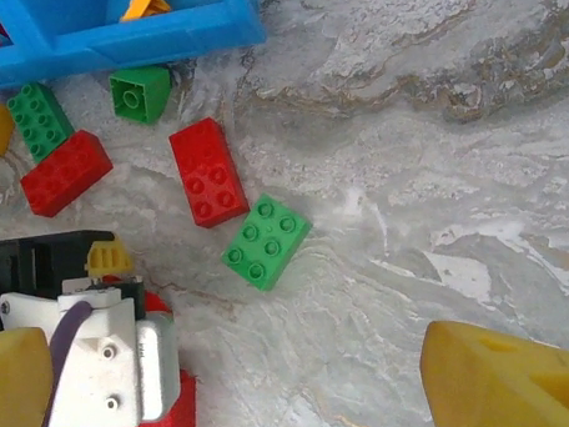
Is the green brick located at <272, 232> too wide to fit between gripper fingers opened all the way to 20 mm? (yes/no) Yes
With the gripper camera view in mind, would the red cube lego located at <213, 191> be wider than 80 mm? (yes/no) No
